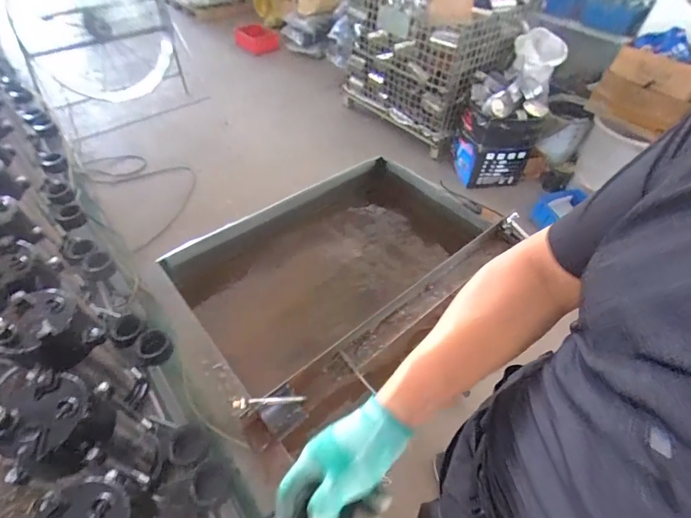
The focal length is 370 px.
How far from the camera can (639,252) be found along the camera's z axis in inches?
9.32

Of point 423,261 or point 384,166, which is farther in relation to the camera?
point 384,166

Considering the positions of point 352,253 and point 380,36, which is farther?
point 380,36

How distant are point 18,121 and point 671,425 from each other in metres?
1.36

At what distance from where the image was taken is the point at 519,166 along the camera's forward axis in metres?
2.04

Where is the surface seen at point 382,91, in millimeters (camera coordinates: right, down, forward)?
(234, -1048, 2294)

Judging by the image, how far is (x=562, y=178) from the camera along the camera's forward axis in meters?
2.09

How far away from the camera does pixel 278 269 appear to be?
0.94 m

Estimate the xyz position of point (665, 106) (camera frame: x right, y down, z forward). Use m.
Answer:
(1.380, -0.660, 1.584)

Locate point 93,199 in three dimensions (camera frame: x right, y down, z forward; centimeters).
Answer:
(-139.4, -32.8, 203.3)

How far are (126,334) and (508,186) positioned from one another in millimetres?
2057

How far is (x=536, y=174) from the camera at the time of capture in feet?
6.81

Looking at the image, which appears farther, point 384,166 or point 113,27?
point 113,27

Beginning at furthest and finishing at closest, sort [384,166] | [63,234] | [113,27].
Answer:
[113,27], [384,166], [63,234]

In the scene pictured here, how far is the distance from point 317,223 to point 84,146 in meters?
1.84

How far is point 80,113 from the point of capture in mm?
2300

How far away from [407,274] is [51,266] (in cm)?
72.9

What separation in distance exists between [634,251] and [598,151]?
202.4 centimetres

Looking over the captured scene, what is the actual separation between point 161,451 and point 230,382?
13.5 cm

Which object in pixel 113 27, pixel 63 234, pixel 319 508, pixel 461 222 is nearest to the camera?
pixel 319 508

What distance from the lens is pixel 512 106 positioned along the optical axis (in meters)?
1.81

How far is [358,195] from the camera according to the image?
3.501 feet

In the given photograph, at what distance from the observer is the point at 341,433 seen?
1.240ft
